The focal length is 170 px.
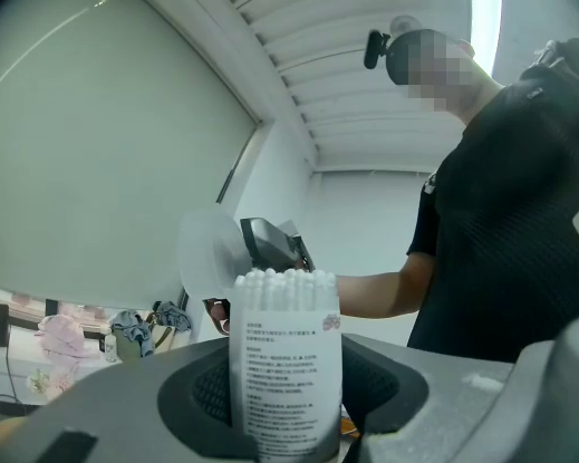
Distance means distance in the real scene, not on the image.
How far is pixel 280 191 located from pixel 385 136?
141.0 cm

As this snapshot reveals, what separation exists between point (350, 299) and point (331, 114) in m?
2.058

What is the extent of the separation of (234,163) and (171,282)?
3.990 ft

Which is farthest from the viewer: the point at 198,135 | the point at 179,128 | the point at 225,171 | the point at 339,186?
the point at 339,186

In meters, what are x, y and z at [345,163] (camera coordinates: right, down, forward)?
(0.757, -0.948, 2.182)

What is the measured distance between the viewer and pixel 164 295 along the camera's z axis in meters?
1.076

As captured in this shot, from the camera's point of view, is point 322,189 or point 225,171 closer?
point 225,171

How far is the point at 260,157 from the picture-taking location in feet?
4.980

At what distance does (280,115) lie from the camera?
5.368 ft

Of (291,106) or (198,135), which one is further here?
(291,106)

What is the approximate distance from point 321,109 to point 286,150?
0.612m

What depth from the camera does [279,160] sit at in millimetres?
1762

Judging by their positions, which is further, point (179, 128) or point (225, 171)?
point (225, 171)

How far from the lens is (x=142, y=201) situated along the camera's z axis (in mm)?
934

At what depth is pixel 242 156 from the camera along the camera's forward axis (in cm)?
159.4

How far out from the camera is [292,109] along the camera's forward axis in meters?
1.701

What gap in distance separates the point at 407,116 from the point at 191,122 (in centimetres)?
203.3

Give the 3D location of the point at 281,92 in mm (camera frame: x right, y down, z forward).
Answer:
(-91, -1454, 1497)

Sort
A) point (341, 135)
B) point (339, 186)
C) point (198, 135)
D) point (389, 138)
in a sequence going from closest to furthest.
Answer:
point (198, 135) < point (389, 138) < point (341, 135) < point (339, 186)

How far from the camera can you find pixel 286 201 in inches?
75.74

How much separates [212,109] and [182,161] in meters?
0.574

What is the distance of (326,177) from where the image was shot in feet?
7.805

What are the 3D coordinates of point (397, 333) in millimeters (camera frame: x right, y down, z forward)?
(1075, 995, 1307)
